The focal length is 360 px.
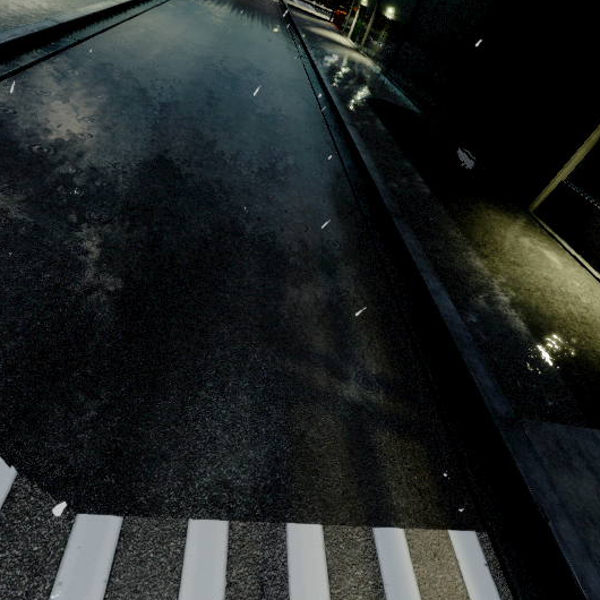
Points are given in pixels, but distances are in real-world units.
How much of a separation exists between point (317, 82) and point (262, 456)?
1503 centimetres

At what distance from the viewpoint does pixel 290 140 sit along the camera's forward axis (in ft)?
28.0

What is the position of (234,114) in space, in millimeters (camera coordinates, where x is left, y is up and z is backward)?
(1567, 4429, -8550)

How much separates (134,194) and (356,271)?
10.9 ft

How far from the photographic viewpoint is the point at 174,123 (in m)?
7.02

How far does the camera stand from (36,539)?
2111 millimetres

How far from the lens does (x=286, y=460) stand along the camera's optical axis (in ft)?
9.85

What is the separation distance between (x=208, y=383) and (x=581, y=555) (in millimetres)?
3332

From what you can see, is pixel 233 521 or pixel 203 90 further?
pixel 203 90

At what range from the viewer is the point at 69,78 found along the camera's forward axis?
22.6 ft

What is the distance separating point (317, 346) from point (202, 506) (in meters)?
1.97

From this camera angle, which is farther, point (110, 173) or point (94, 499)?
point (110, 173)

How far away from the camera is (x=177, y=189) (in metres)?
5.35

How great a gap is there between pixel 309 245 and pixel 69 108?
4.81 m

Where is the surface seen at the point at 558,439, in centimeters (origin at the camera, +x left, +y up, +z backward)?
(-270, -146, -393)

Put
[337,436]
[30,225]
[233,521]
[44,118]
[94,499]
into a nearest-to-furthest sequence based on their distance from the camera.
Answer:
1. [94,499]
2. [233,521]
3. [337,436]
4. [30,225]
5. [44,118]

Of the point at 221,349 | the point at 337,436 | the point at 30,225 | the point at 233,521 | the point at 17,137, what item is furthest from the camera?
the point at 17,137

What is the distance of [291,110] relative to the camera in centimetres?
1042

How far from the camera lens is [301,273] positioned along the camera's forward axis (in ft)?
16.2

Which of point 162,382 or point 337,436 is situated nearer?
point 162,382

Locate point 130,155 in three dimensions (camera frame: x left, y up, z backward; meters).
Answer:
(2.68, 2.28, -5.59)

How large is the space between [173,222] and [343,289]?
2.46 metres

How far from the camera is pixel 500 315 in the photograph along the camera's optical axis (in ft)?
20.6
